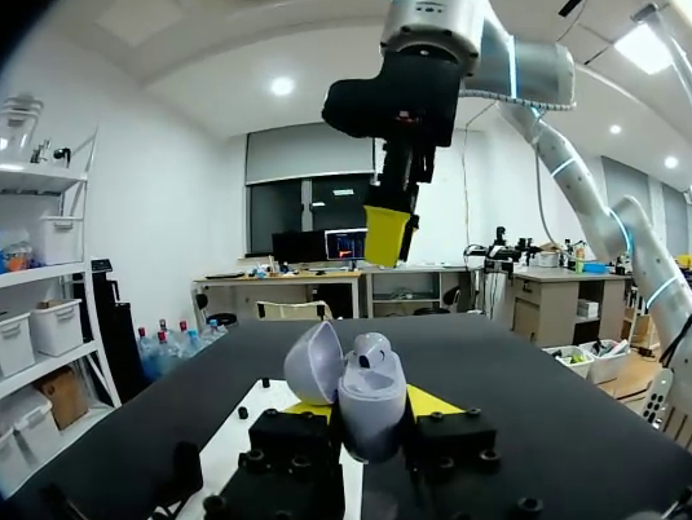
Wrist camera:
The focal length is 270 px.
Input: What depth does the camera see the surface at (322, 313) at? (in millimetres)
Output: 1538 mm
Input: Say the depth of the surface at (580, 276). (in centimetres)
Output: 141.2 cm
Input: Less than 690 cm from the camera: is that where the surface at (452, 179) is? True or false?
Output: True
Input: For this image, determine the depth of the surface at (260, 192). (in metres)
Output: 3.215 m
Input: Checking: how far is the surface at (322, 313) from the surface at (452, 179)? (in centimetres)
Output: 217.8 cm
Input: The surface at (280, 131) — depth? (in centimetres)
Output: 308.1 cm
